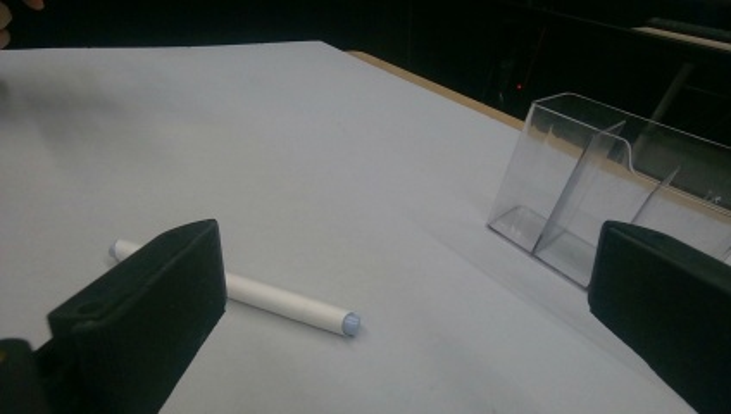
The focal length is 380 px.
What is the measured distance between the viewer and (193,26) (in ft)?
2.340

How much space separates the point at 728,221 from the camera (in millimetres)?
189

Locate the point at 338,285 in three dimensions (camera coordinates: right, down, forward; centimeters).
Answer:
(-1.6, 4.7, 22.4)

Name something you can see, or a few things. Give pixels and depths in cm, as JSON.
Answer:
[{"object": "pen", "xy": [276, 301], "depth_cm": 19.4}, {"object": "organiser", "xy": [604, 195], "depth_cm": 22.3}]

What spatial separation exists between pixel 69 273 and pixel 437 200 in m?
0.255

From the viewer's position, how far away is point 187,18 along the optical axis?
69.9cm

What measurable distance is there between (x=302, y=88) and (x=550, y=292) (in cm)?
39.4

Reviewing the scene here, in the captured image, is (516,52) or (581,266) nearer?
(581,266)

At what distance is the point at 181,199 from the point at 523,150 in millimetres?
242

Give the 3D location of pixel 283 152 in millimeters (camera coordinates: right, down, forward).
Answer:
(-76, -51, 352)

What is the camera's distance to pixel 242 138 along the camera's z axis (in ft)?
1.185

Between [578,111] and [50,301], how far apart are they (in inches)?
13.43

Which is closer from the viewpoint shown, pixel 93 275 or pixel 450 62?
pixel 93 275

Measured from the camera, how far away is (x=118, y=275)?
0.064 metres

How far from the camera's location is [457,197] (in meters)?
0.330

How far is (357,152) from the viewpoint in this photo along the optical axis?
1.229 feet

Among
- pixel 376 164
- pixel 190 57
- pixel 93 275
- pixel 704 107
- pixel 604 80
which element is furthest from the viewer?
pixel 604 80

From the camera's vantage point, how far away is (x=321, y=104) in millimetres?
467
